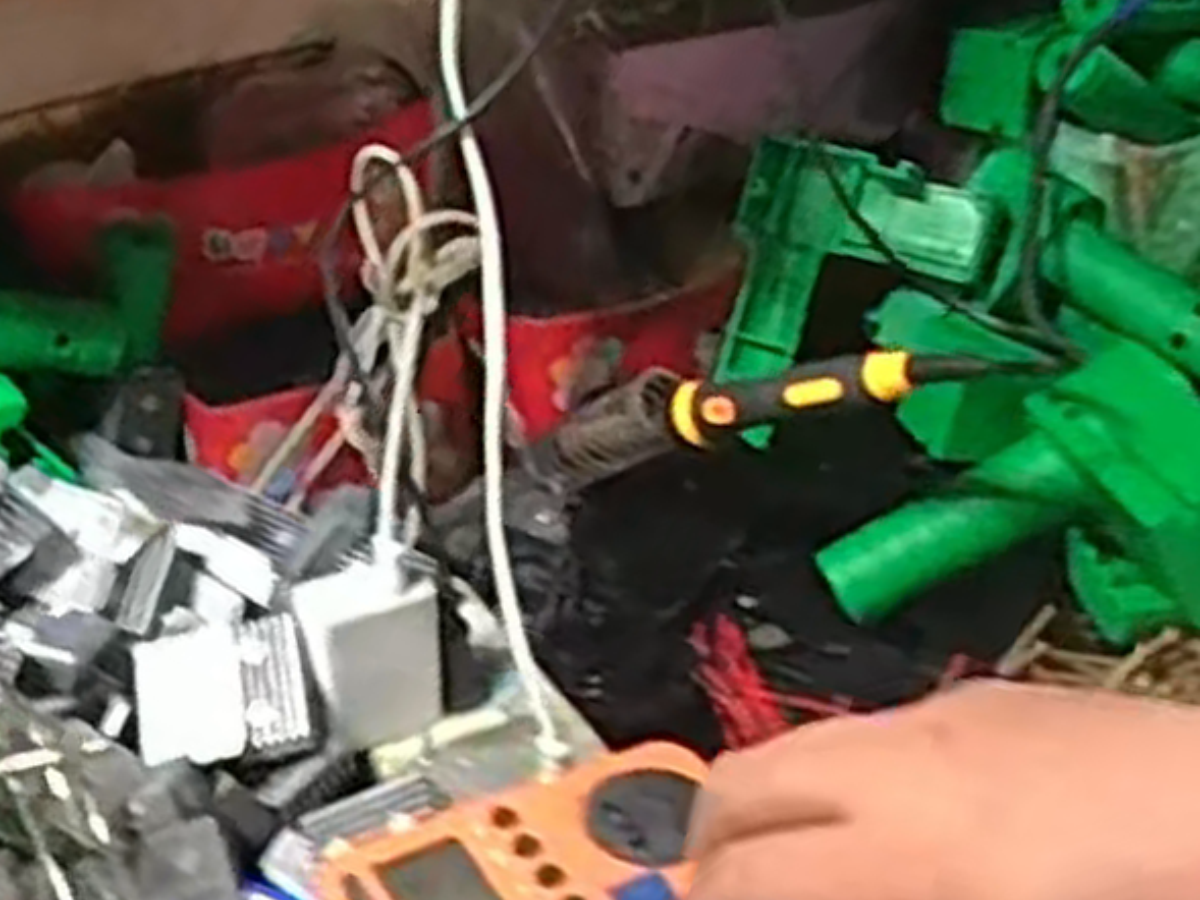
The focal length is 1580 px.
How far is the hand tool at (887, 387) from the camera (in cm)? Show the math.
Edges: (666, 422), (1059, 360)
True size parallel to the image plane ≈ 14.3 cm
Apparent size = √((1059 - 666)² + (422 - 360)²) = 398 px
Distance from the camera = focal length × true size / apparent size = 1580 × 14.3 / 398 = 56.8 cm
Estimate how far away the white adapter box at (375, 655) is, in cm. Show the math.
Edges: (366, 560), (366, 749)
True size parallel to the image plane ≈ 6.9 cm
Apparent size = 749 - 560 = 189 px
Distance from the camera = focal length × true size / apparent size = 1580 × 6.9 / 189 = 57.7 cm
